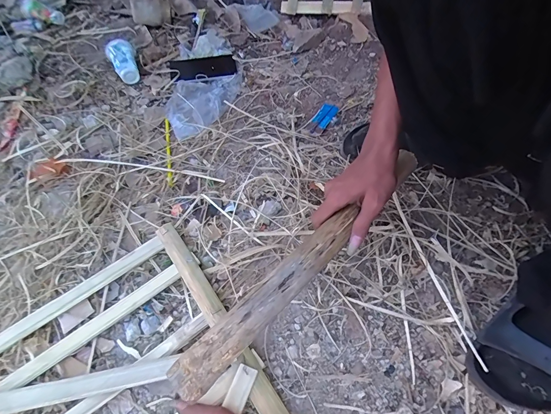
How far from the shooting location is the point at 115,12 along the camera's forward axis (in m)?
0.919

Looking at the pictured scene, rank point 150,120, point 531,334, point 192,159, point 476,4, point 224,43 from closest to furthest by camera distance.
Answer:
1. point 476,4
2. point 531,334
3. point 192,159
4. point 150,120
5. point 224,43

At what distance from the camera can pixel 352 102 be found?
66.1 cm

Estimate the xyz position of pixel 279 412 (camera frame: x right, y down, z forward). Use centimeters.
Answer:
(0.5, 23.8, 35.3)

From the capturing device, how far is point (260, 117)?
66.2 cm

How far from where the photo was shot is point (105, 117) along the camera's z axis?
2.210ft

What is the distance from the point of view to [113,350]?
0.424 metres

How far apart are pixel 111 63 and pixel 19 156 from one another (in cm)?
32.9

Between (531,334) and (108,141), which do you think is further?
(108,141)

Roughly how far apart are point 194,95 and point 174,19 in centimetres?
41.2

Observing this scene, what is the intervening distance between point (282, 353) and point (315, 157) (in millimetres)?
344

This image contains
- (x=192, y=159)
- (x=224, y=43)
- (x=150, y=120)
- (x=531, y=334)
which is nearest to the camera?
(x=531, y=334)

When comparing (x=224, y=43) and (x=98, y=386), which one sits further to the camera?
(x=224, y=43)

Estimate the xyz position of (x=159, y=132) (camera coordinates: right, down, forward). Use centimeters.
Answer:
(-24.8, -15.9, 65.2)

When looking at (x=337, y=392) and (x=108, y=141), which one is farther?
(x=108, y=141)

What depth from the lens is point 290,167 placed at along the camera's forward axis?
22.37 inches

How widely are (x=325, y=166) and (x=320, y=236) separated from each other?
0.223 meters

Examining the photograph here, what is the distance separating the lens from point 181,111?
66.4 centimetres

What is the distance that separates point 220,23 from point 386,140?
2.454 feet

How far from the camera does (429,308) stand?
0.421 metres

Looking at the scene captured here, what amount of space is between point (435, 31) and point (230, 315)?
31.7 cm

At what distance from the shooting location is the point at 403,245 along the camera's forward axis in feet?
1.513

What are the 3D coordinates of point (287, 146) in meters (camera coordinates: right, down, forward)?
(0.023, -0.117, 0.593)
